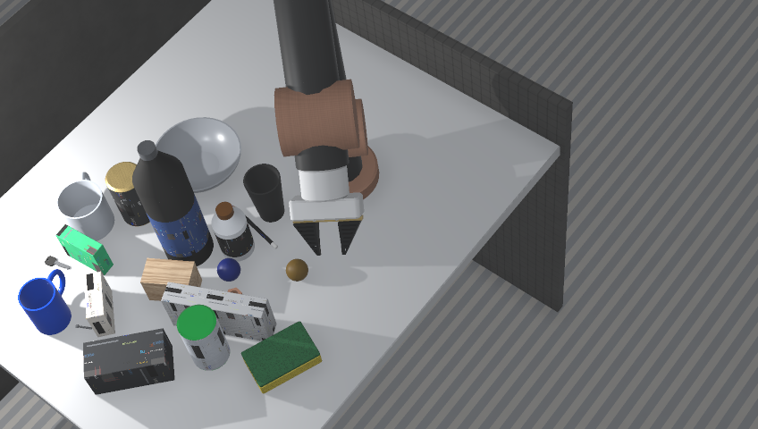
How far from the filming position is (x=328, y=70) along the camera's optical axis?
5.867 ft

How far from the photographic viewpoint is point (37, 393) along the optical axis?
84.63 inches

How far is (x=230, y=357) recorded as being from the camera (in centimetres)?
214.8

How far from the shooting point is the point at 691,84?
315.4cm

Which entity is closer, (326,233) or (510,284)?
(326,233)

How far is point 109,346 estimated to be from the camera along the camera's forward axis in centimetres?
210.6

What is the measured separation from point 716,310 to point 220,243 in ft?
3.95

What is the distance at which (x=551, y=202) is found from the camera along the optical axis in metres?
2.49

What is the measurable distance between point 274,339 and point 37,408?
0.97 m

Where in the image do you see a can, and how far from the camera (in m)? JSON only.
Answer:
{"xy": [203, 337], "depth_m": 2.039}

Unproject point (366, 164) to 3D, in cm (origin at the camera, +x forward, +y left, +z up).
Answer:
(229.6, 2.2, 9.2)

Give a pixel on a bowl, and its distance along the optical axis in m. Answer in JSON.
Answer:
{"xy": [203, 150], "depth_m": 2.389}

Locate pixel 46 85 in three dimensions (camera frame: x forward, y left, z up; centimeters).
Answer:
(246.0, 65.3, 25.3)

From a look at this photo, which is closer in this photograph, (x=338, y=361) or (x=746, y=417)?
(x=338, y=361)

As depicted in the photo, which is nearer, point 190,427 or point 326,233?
point 190,427

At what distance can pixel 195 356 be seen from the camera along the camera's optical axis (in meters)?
2.09

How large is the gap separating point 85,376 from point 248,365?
0.881 feet

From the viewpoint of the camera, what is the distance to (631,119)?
10.218ft

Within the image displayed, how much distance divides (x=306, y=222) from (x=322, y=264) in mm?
383
